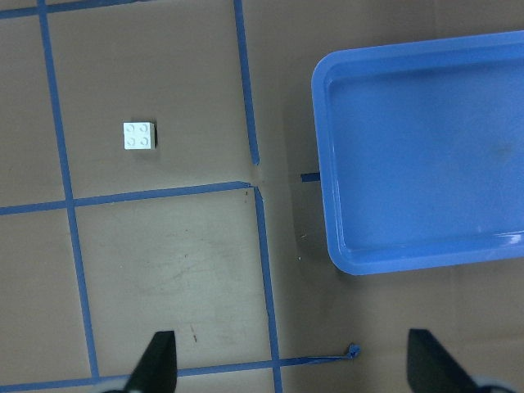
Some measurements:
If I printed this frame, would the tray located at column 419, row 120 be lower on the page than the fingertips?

No.

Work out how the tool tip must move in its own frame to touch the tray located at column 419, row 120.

Right 0.181 m, up 0.120 m and forward 0.325 m.

